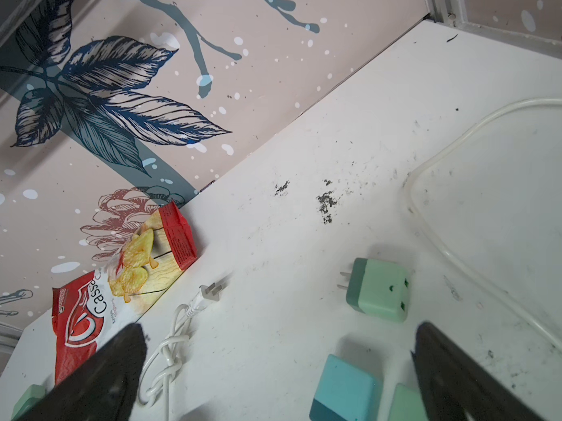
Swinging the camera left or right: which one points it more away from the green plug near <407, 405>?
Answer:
left
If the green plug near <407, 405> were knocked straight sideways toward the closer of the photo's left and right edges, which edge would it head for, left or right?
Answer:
right
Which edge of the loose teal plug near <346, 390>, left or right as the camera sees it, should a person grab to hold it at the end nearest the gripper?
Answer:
left
